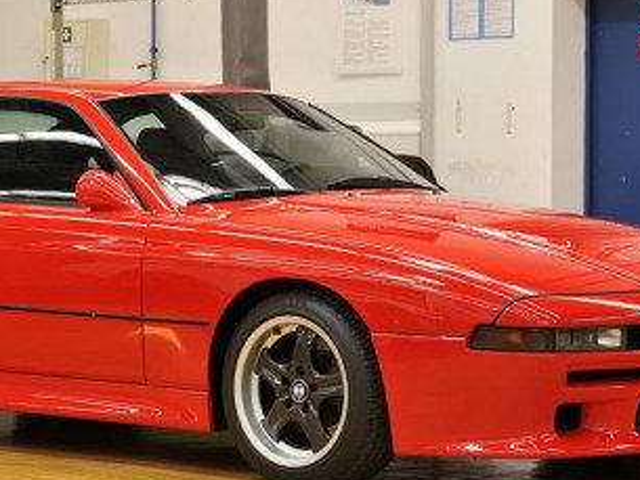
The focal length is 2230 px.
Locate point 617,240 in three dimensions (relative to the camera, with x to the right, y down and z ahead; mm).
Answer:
(931, 0, 7009)

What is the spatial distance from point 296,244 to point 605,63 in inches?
261

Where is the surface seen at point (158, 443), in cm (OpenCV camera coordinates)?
(-58, 73, 793)

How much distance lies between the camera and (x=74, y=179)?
24.3 ft

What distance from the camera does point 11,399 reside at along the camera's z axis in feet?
24.2

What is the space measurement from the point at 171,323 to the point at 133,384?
0.27m

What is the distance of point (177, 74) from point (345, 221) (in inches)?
299

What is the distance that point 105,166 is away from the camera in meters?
7.38

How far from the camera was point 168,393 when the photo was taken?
698 cm

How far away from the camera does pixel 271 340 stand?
22.3 ft

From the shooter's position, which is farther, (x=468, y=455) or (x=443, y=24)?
(x=443, y=24)

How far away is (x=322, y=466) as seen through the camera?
22.0ft

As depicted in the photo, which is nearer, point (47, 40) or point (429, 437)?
point (429, 437)

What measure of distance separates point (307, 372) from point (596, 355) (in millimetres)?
895

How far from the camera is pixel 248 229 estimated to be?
22.4 feet

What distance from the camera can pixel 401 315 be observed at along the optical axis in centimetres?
645

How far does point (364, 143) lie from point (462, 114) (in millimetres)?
5032

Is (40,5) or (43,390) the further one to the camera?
(40,5)

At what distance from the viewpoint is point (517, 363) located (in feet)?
20.8

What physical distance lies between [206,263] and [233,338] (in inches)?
9.7

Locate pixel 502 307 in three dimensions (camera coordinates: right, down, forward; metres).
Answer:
(0.52, 0.19, 6.32)
